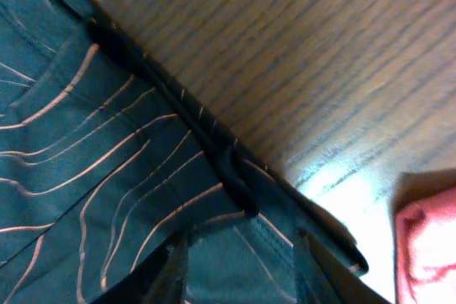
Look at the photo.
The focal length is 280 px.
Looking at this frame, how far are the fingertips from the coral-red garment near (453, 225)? About 0.075 m.
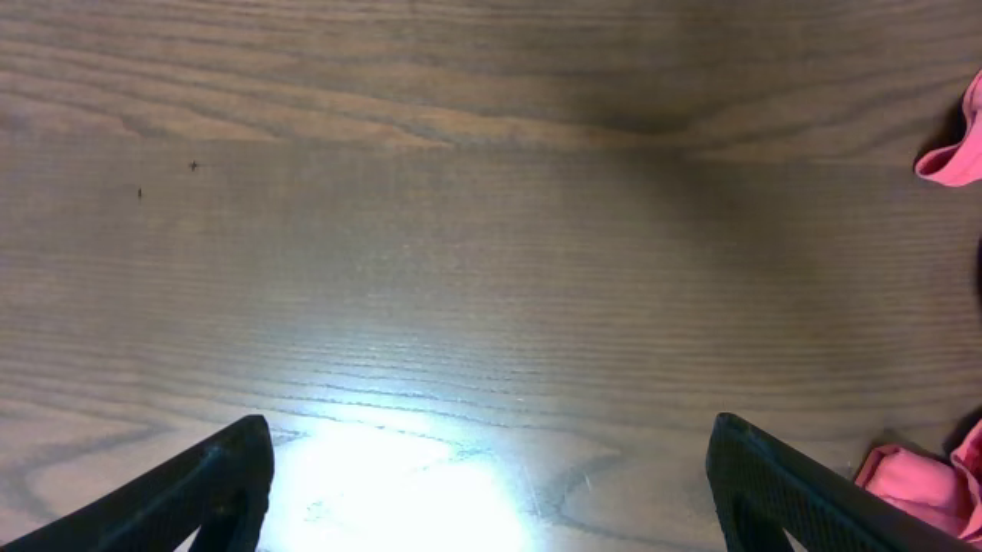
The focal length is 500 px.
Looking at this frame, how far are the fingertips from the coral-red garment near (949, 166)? About 0.334 m.
